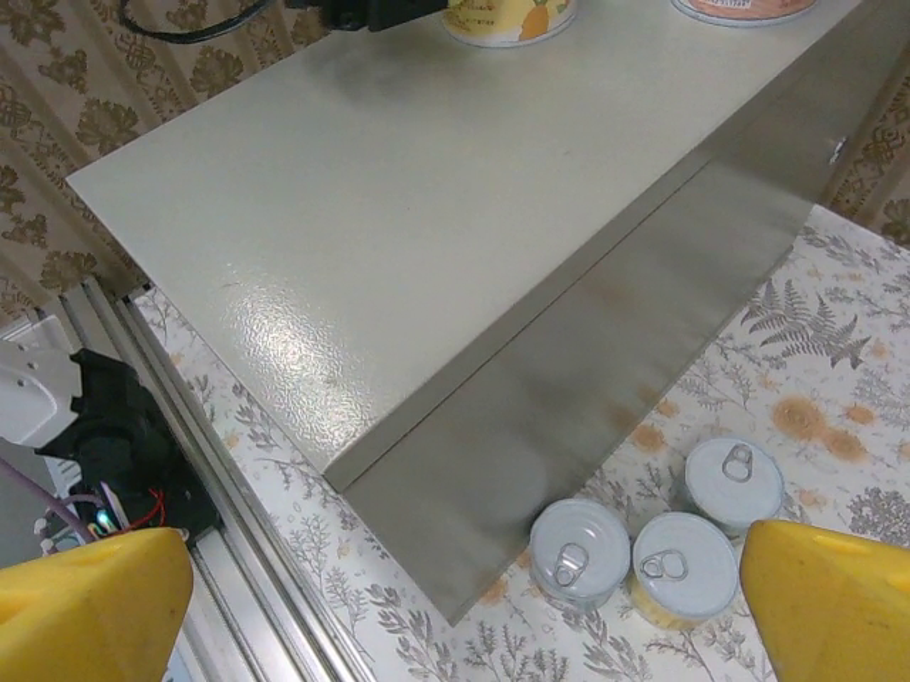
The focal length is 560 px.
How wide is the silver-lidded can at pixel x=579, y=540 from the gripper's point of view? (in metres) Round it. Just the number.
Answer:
0.07
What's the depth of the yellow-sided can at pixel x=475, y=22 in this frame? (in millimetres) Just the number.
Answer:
280
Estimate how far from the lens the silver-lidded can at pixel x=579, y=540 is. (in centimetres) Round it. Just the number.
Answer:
42
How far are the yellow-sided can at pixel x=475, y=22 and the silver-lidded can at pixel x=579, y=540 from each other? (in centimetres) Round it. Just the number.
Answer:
35
